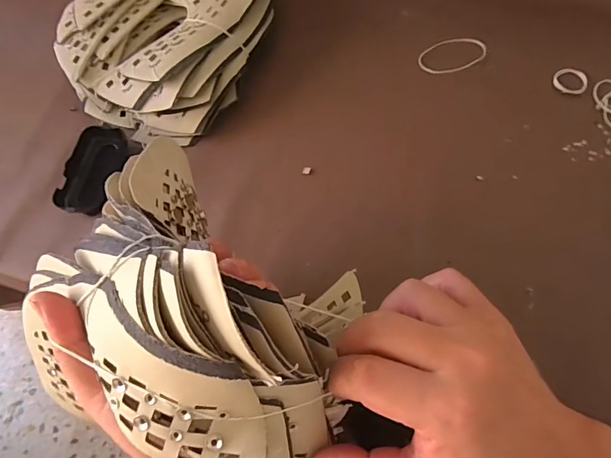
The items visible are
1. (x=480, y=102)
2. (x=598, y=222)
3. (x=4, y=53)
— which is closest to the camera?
(x=598, y=222)

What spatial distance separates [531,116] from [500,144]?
0.187 ft

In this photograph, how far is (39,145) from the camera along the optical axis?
54.7 centimetres

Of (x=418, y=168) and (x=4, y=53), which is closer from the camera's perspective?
(x=418, y=168)

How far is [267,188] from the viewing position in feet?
1.65

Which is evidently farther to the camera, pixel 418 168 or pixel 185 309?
pixel 418 168

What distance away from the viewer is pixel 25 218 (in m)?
0.51

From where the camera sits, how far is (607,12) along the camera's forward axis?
566 millimetres

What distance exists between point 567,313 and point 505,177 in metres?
0.17

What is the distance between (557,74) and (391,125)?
0.23m

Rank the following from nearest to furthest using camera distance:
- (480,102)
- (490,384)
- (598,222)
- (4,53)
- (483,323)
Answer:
(490,384), (483,323), (598,222), (480,102), (4,53)

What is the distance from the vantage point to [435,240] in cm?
47.4

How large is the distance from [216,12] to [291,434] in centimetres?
49.4

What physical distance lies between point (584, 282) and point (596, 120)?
0.22m

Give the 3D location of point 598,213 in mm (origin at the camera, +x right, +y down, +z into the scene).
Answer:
(330, -17, 460)

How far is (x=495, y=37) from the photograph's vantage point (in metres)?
0.58

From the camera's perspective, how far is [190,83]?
20.07 inches

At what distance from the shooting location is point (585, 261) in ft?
1.43

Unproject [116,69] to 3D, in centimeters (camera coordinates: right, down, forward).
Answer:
(-22.8, -19.3, 53.2)

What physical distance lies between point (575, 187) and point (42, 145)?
64.5cm

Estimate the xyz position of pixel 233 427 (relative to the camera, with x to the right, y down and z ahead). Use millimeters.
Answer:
(-34, 94, 201)

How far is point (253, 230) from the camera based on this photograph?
0.48 m

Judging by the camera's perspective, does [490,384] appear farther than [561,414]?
No
